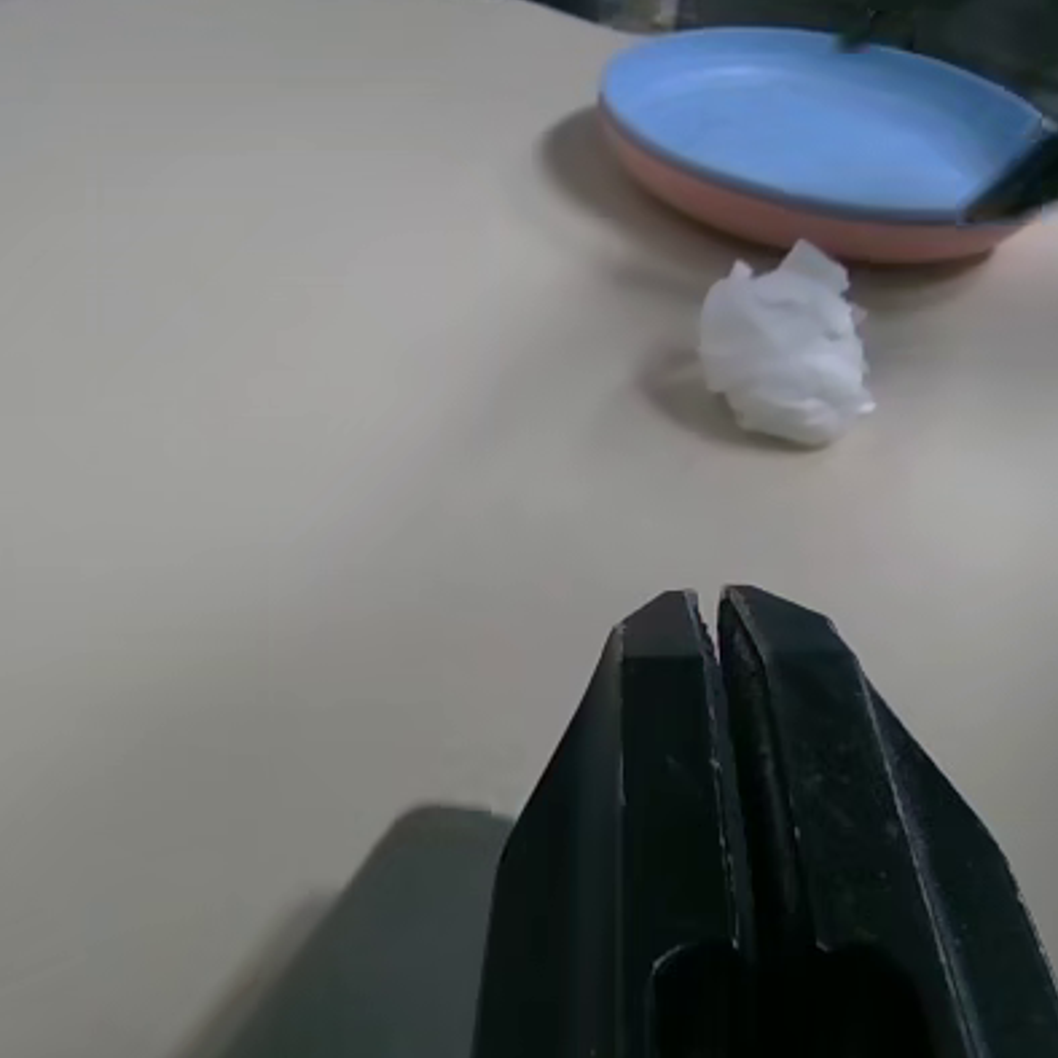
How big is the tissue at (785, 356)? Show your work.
Real size ≈ 4.8 cm
Endpoints: (760, 278), (815, 444)
Apparent size = √((815 − 760)² + (444 − 278)²) = 175 px
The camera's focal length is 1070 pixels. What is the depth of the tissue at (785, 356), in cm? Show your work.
Depth = focal length × real size / apparent size = 1070 × 4.8 / 175 = 29.3 cm
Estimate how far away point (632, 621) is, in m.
0.086
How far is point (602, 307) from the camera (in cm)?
35.0
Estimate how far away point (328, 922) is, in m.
0.171
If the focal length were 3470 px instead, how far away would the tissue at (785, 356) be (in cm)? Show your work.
Depth = focal length × real size / apparent size = 3470 × 4.8 / 175 = 95.2 cm
